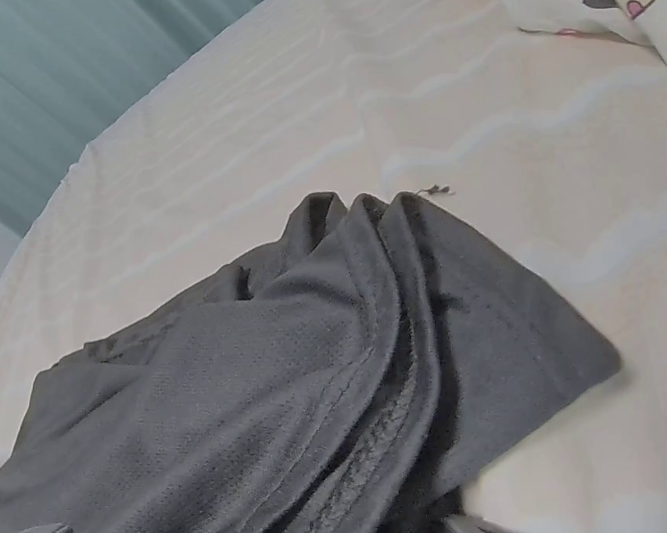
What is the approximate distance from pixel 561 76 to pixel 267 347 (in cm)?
18.8

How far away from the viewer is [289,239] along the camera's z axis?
190 mm

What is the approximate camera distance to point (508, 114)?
18.9 centimetres

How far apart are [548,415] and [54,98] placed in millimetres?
2074

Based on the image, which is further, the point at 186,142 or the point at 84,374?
the point at 186,142

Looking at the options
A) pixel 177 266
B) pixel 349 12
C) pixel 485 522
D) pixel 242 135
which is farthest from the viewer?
pixel 349 12

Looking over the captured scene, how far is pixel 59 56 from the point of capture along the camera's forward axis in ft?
4.49

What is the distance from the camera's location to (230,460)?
10.5 centimetres

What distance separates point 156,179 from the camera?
0.46 meters

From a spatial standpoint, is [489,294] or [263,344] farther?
[263,344]

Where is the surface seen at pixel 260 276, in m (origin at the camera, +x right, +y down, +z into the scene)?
(-0.034, 0.004, 0.191)

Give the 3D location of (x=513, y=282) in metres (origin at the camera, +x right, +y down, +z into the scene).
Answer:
(0.048, 0.003, 0.107)

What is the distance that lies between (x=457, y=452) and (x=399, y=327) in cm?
3.5

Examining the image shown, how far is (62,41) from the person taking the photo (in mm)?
1322

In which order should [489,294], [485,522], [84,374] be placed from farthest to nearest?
[84,374] → [489,294] → [485,522]

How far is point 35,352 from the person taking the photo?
1.151 feet

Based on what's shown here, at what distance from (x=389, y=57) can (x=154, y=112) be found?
709 mm

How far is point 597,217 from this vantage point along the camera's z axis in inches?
5.19

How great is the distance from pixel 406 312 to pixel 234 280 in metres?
0.10

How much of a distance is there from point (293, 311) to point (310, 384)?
36mm

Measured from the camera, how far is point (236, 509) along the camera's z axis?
0.10 metres

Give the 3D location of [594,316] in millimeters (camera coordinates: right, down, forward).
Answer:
(77, 12, 112)

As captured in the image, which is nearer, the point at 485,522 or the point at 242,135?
the point at 485,522
